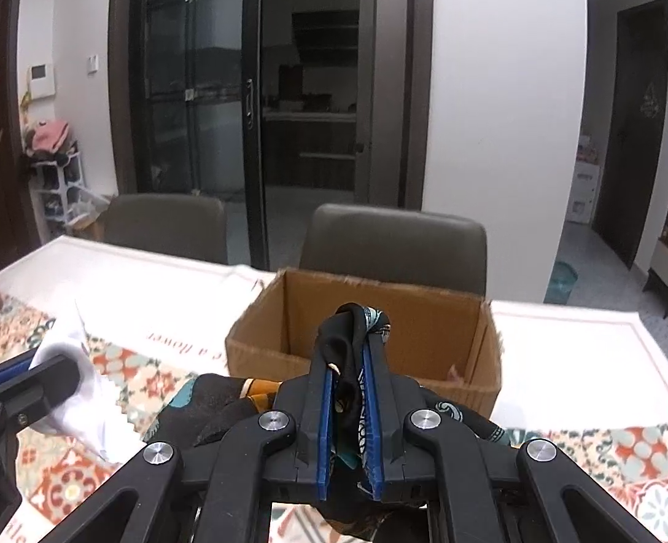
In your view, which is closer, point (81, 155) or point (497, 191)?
point (497, 191)

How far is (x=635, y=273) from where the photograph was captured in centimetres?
214.3

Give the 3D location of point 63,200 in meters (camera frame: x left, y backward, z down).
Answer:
(1.496, -1.673, -0.361)

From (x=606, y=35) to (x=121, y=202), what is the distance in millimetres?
3960

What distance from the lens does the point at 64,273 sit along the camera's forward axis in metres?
0.71

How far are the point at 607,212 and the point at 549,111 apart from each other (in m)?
2.26

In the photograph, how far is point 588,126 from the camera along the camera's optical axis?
2865 millimetres

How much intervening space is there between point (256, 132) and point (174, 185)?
1.955 feet

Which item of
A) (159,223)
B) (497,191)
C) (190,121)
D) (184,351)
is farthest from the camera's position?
(190,121)

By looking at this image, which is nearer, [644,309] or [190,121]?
[190,121]

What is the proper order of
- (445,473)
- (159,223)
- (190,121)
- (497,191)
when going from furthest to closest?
1. (190,121)
2. (497,191)
3. (159,223)
4. (445,473)

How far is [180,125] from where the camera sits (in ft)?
5.41

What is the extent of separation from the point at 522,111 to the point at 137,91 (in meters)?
1.79

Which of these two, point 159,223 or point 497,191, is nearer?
point 159,223

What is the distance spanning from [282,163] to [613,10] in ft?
11.74

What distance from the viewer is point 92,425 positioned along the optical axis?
0.11 meters

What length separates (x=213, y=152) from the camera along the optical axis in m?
1.68

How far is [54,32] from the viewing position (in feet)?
4.71

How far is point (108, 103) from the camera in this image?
1.55 metres

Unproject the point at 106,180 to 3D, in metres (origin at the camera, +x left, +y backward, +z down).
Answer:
(1.253, -1.765, -0.477)

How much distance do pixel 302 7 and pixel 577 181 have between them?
10.006ft

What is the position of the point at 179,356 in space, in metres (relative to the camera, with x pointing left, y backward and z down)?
(0.223, -0.508, 0.125)

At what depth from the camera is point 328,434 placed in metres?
0.08
